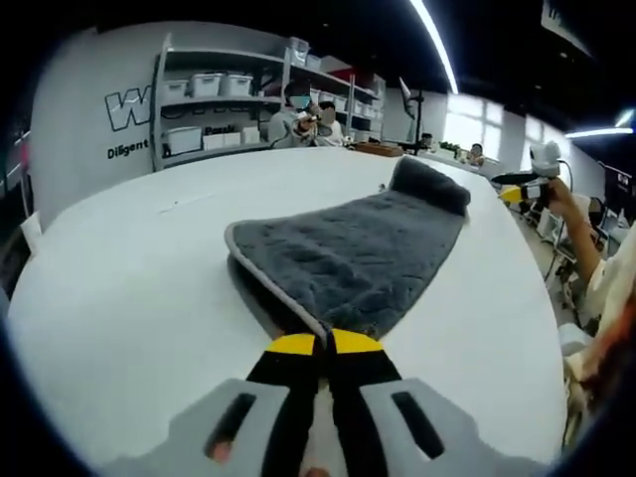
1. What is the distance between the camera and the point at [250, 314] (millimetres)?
136 mm
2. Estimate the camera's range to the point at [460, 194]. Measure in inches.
13.6 in
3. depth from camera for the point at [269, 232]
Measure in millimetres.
193 mm
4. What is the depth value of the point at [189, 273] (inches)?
6.5 in
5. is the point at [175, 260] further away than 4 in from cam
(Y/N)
Y
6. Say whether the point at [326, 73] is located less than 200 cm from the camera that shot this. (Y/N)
N
